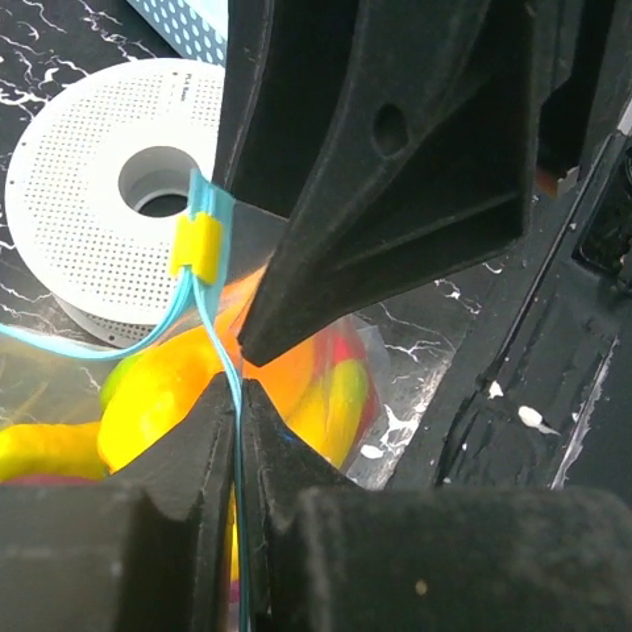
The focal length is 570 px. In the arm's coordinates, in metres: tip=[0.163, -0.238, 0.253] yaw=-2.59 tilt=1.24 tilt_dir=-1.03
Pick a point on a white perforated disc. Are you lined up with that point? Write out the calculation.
White perforated disc: at (113, 141)
Going straight down, the gripper lands at: (231, 477)
Gap right in the image ≈ -0.081 m
Gap up in the image ≈ 0.208 m
Image right, in the arm's axes = (cos(yaw), sin(yaw)) = (cos(-2.59), sin(-2.59)) = (-0.852, -0.524)
Image up, in the arm's axes = (-sin(yaw), cos(yaw)) = (0.524, -0.852)
Move = gap right * image right + gap up * image up = -0.081 * (-0.852, -0.524) + 0.208 * (0.524, -0.852) = (0.178, -0.135) m
Goal = tip + move = (0.163, -0.238) + (0.178, -0.135) = (0.341, -0.373) m
Length of the move = sqrt(0.178^2 + (-0.135)^2) = 0.223 m
Lined up (within 0.02 m)? 0.223 >= 0.02, so no
